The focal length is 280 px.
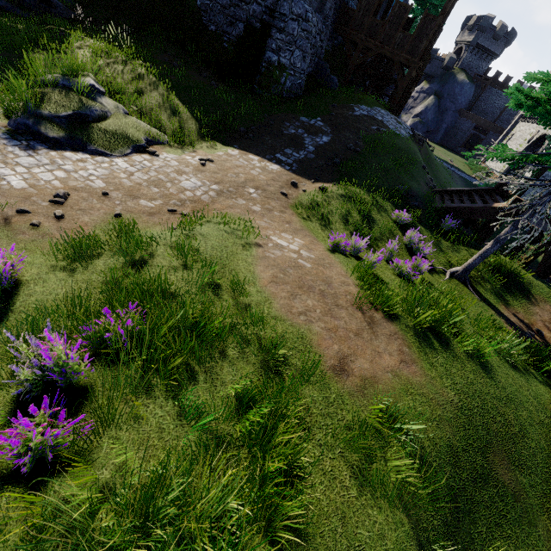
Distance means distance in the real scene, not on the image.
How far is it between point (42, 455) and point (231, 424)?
178 cm

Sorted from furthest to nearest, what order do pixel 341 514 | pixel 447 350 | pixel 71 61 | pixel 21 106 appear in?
1. pixel 71 61
2. pixel 21 106
3. pixel 447 350
4. pixel 341 514

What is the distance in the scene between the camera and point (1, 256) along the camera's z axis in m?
3.83

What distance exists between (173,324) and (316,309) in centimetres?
256

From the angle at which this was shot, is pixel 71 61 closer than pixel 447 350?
No

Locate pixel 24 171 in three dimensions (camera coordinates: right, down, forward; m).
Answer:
(-6.09, -2.52, 6.69)

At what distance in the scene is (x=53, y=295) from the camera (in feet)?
14.1

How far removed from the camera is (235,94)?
1442 cm

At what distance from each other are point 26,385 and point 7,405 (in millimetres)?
336

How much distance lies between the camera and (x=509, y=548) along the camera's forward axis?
394 centimetres

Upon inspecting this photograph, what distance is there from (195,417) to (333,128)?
14.5 meters

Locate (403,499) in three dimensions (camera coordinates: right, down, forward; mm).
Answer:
(1534, 2690, 3305)

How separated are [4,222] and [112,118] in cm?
585

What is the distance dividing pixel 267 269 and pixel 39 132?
25.5 feet

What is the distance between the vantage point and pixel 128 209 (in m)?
7.01

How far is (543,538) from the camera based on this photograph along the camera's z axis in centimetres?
419

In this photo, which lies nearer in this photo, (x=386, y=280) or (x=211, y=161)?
(x=386, y=280)

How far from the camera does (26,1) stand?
16719mm

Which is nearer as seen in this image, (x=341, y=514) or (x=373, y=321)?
(x=341, y=514)

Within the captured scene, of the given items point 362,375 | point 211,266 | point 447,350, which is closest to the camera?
point 362,375

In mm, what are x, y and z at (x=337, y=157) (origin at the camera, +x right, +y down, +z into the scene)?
(2788, -5287, 12305)

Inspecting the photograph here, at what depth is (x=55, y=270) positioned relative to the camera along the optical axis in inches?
187

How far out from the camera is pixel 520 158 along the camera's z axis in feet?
22.0
